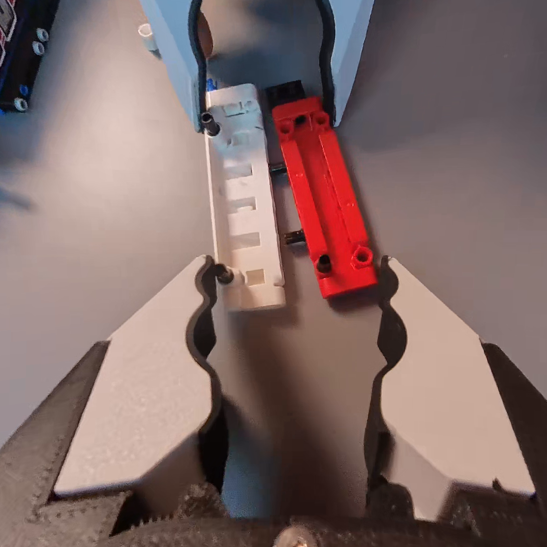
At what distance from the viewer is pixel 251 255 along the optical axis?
15.8cm

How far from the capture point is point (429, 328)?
9.3 centimetres

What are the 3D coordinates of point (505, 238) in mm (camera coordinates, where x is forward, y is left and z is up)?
(150, -97, 14)

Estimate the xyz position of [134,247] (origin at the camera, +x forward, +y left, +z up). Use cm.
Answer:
(16.9, 5.9, 1.1)

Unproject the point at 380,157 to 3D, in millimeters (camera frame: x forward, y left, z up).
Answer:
(167, -48, 51)

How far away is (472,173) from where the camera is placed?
0.523 ft

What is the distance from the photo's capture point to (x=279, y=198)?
167 mm

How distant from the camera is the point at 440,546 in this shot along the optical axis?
1.85 inches

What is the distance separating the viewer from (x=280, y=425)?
140 mm

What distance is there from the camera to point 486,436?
6.5cm

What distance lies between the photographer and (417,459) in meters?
0.062

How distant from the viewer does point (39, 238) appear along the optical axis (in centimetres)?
17.5
